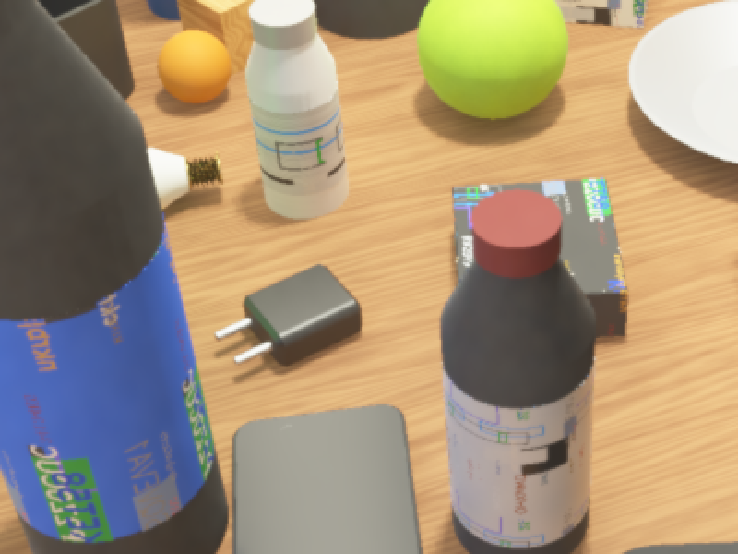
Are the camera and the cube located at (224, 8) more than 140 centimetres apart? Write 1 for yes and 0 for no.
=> 0
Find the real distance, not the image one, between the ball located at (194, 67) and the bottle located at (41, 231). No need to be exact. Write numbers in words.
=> Thirty-five centimetres.
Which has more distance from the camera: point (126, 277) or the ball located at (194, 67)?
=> The ball located at (194, 67).
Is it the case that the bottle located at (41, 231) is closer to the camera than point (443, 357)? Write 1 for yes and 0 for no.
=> 1
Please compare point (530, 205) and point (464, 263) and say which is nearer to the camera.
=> Point (530, 205).
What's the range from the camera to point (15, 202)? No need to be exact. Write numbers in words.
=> Forty-two centimetres.
